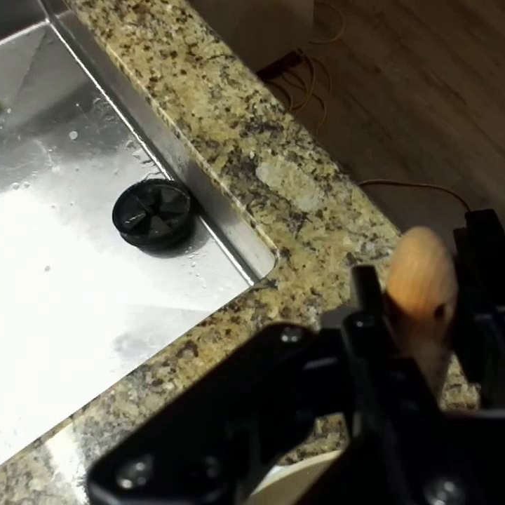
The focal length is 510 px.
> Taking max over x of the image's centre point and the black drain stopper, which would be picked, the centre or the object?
the centre
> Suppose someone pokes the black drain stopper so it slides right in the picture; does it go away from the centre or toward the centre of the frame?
toward the centre
